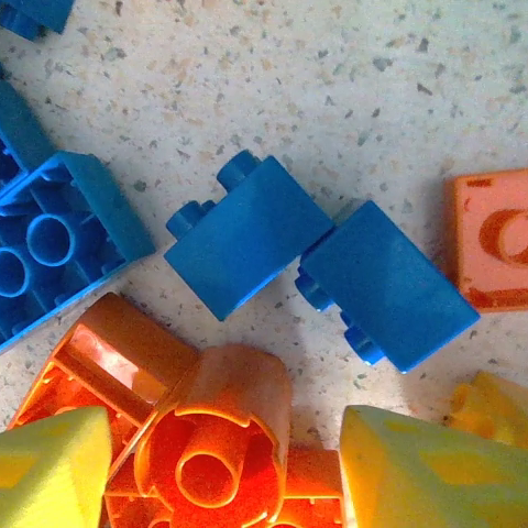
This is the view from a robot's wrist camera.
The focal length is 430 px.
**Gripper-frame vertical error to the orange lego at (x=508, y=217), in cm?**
It's 4.0 cm up in the gripper's frame.

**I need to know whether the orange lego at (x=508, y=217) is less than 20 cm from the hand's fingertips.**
Yep.

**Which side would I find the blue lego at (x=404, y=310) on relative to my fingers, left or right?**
Pretty sure it's right.

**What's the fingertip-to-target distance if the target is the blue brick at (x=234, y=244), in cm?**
4.0 cm from the fingertips.

